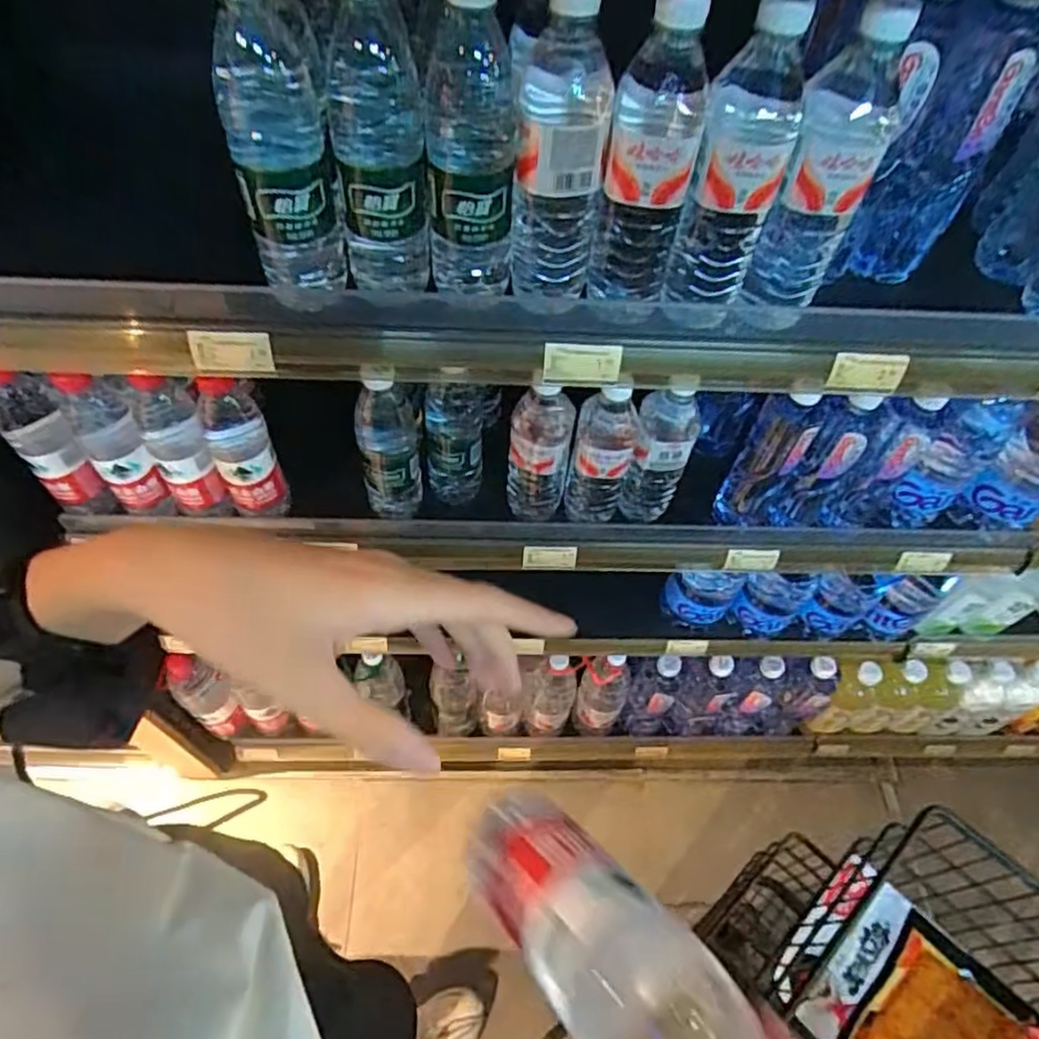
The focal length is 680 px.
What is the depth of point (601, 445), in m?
0.73
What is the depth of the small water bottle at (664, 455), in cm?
77.6
